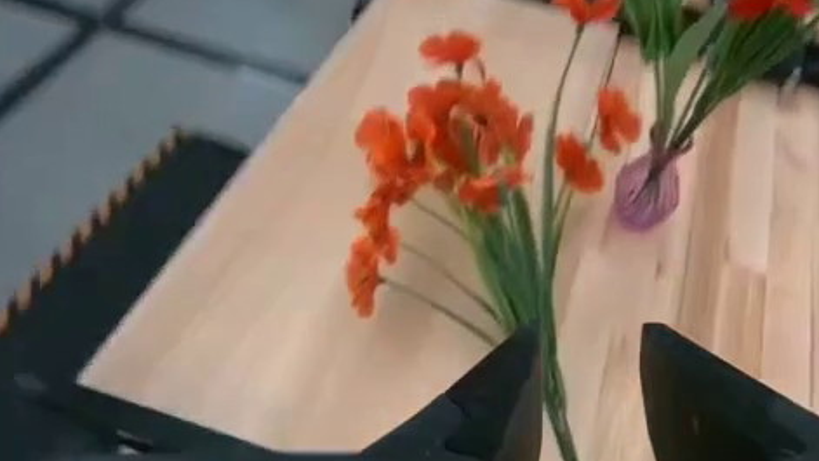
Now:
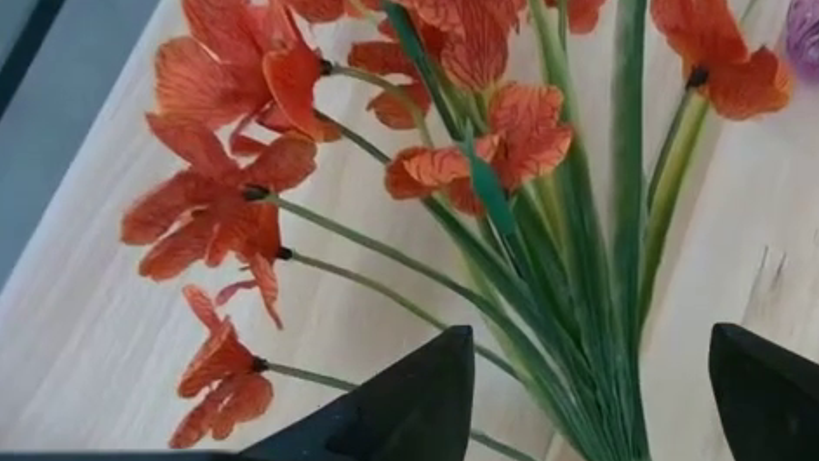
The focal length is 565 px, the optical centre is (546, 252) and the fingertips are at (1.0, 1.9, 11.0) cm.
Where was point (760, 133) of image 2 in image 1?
[604, 260]
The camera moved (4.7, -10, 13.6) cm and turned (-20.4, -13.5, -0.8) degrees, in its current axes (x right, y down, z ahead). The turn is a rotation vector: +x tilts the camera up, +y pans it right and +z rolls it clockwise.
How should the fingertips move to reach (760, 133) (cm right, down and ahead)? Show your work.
In image 1: (604, 260)
Lens distortion: small
Without the rotation = (604, 260) rotated by (20.4, 13.5, 0.8) degrees = (756, 46)
Parallax in y = 46 − 133 = -87 px
Pixels from centre = 46 − 252 = -206 px
Depth = (focal length × move down − pixels from centre × move ahead) ÷ parallax = (565 × (-10) − (-206) × 13.6) ÷ (-87) = (-5650 − (-2801.6)) ÷ (-87) = -2848.4 ÷ (-87) = 32.7 cm
Right of the camera = (x − centre x) × depth ÷ focal length = (760 − 546) × 32.7 ÷ 565 = 12.4 cm
Down from the camera = (y − centre y) × depth ÷ focal length = (133 − 252) × 32.7 ÷ 565 = -6.9 cm
From the fingertips = (right, down, depth) − fingertips = (12.4, -6.9, 32.7) − (1.0, 1.9, 11.0) = (11.4, -8.8, 21.7) cm
Between the fingers? no
